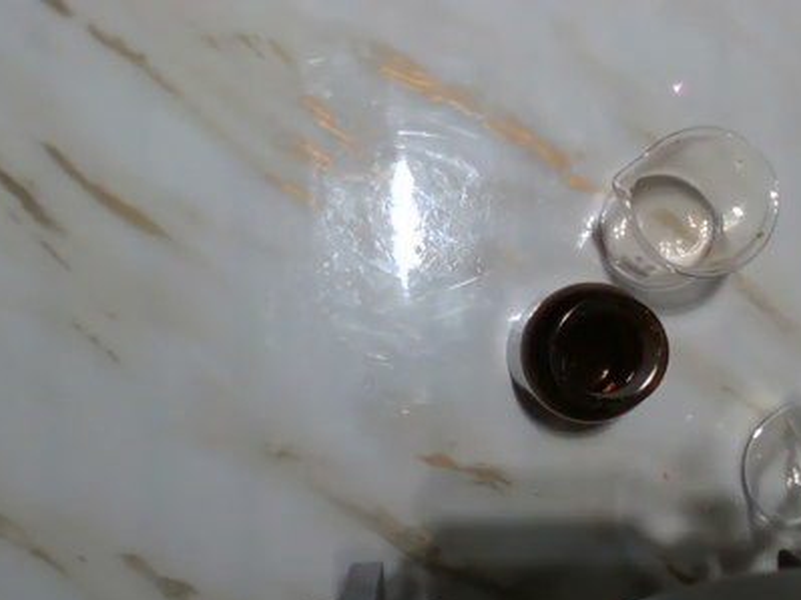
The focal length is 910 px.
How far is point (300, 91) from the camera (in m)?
0.425
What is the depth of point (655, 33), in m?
0.424
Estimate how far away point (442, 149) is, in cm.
42.5
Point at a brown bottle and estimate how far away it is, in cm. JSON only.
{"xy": [591, 340], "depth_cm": 33.4}
